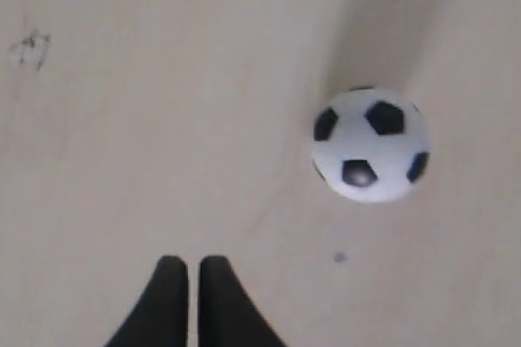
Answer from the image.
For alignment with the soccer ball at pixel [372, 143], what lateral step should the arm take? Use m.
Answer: Just about 0.049 m to the right.
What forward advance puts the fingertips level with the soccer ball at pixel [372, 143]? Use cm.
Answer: Looks like 4.7 cm.
